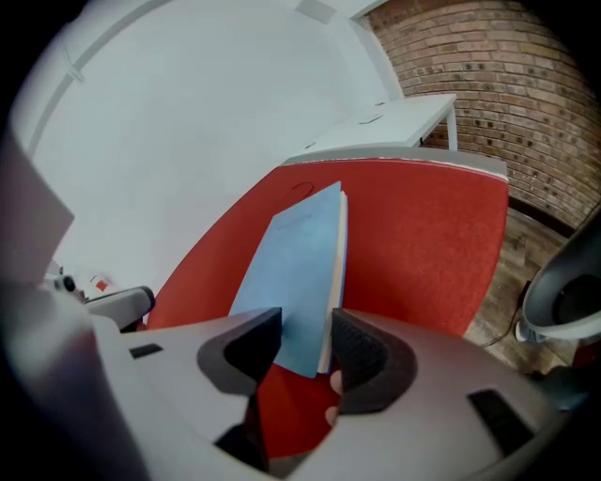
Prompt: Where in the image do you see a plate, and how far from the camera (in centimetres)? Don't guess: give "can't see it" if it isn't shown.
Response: can't see it

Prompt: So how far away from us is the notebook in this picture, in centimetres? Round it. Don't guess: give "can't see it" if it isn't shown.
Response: 14 cm

